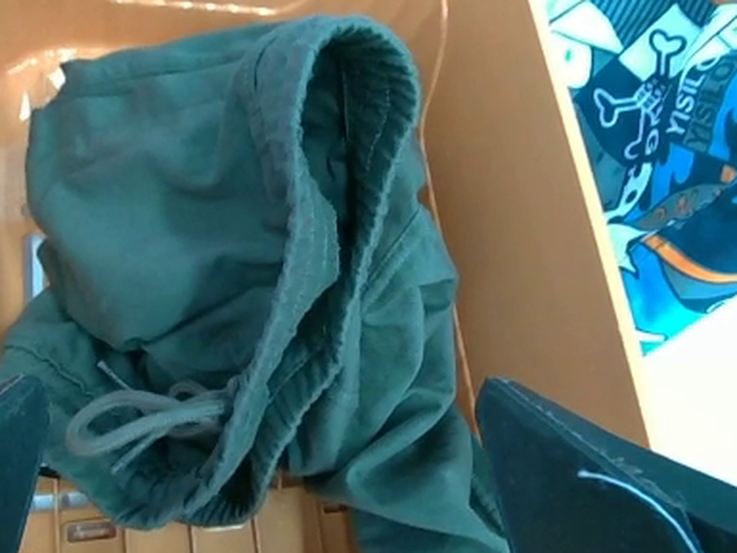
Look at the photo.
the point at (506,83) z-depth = 36.8cm
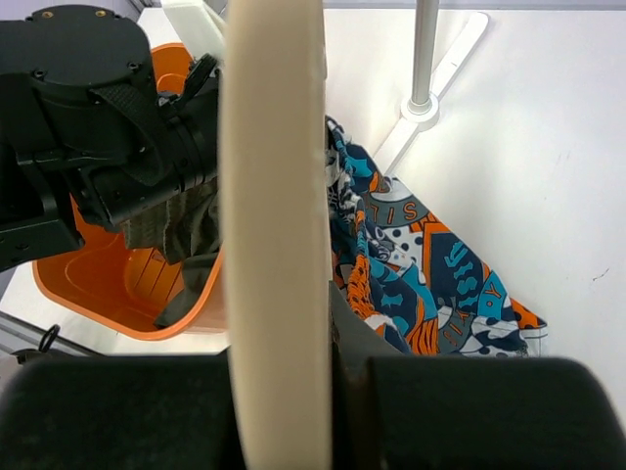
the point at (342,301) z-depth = 11.7cm
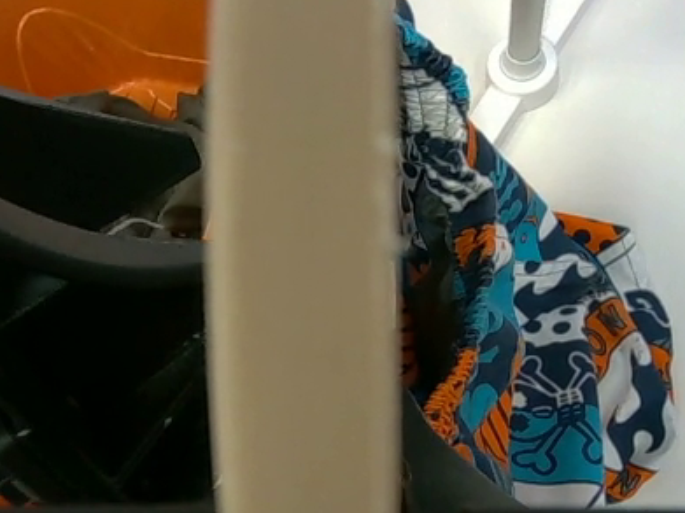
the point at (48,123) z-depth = 20.4cm
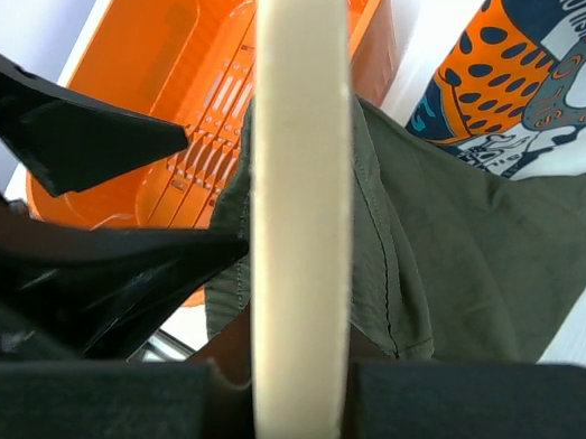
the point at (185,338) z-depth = 52.4cm
